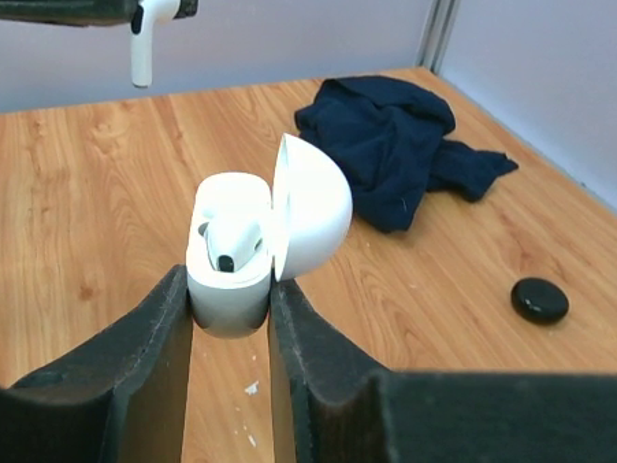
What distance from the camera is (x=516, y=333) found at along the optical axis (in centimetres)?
49.7

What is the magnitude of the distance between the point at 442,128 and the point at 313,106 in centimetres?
16.2

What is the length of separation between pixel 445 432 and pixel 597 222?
27.00 inches

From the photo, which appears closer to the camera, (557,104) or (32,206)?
(32,206)

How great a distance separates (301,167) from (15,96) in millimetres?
702

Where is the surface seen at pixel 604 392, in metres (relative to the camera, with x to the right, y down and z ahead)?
(0.019, 0.010, 0.036)

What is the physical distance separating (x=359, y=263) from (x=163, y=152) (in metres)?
0.28

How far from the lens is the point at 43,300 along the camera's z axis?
448 millimetres

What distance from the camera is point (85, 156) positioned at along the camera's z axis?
0.61 meters

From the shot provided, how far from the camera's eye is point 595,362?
1.593 ft

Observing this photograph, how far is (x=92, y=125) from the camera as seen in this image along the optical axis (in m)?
0.66

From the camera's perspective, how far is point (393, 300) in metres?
0.51

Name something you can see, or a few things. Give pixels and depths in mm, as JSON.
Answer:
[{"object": "open charging case", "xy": [248, 234], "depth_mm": 124}]

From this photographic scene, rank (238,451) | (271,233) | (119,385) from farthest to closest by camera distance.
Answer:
(238,451)
(271,233)
(119,385)

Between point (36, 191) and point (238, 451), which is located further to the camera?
point (36, 191)

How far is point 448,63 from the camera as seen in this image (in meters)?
0.91

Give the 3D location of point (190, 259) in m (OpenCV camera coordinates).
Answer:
(-0.028, 0.007, 0.123)

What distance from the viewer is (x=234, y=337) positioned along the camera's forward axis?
130 millimetres
